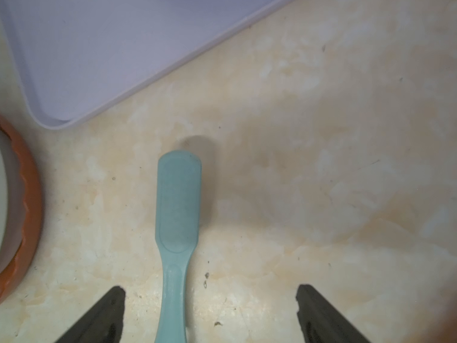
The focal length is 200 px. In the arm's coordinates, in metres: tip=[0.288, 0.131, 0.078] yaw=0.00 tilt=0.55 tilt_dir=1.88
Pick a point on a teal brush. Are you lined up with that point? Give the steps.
Teal brush: at (177, 206)
Where the gripper would land: (226, 243)
Gap right in the picture: about -0.035 m
Gap up in the picture: about 0.028 m
Picture right, in the arm's axes = (cos(yaw), sin(yaw)) = (cos(0.00), sin(0.00)) = (1.000, 0.000)
Picture up, in the arm's axes = (-sin(yaw), cos(yaw)) = (0.000, 1.000)
Move = gap right * picture right + gap up * picture up = -0.035 * (1.000, 0.000) + 0.028 * (0.000, 1.000) = (-0.035, 0.028) m
Goal = tip + move = (0.288, 0.131) + (-0.035, 0.028) = (0.253, 0.159) m
Length of the move = sqrt((-0.035)^2 + 0.028^2) = 0.045 m
Lined up (within 0.02 m)? 0.045 >= 0.02, so no
